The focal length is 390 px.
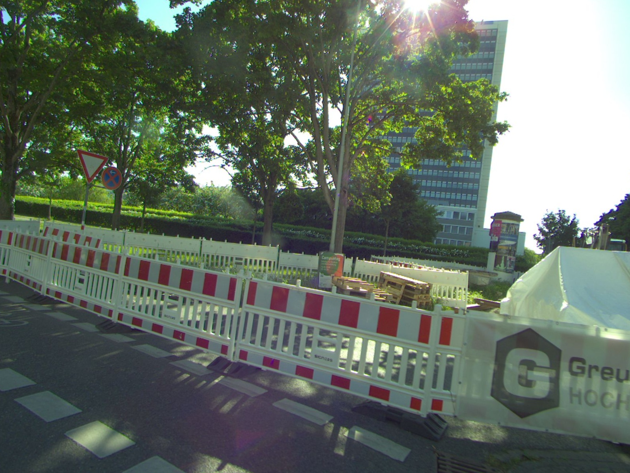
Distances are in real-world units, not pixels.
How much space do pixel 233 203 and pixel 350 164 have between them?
41893mm

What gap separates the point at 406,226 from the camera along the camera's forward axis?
4460 centimetres

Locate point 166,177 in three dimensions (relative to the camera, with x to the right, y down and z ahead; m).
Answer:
(-10.44, -4.02, 27.58)

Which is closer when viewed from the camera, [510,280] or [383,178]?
[383,178]

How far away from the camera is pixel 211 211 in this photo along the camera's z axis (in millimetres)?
56281

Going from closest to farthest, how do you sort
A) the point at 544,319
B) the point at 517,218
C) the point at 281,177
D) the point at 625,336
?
the point at 625,336 → the point at 544,319 → the point at 281,177 → the point at 517,218

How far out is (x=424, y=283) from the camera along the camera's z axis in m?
10.4

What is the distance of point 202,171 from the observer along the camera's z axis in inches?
866

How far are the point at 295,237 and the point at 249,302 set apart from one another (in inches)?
1106

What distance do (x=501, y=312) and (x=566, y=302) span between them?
225 cm

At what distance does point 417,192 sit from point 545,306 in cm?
1619

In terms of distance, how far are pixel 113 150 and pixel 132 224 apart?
11.1 metres

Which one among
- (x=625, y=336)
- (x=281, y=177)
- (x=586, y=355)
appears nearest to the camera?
(x=586, y=355)

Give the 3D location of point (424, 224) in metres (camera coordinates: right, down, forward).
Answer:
(12.39, -1.35, 43.94)

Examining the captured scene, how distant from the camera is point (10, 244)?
802 cm

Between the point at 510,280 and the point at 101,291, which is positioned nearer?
the point at 101,291

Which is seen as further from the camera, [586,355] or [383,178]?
[383,178]

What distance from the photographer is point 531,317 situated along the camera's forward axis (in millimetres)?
11071

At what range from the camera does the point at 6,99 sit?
41.0ft

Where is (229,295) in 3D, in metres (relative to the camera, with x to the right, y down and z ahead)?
(-0.97, 0.65, 4.42)

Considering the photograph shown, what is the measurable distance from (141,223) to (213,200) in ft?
59.4

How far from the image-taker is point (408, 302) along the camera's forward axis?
10092 millimetres

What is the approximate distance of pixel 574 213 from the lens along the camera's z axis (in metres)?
39.4
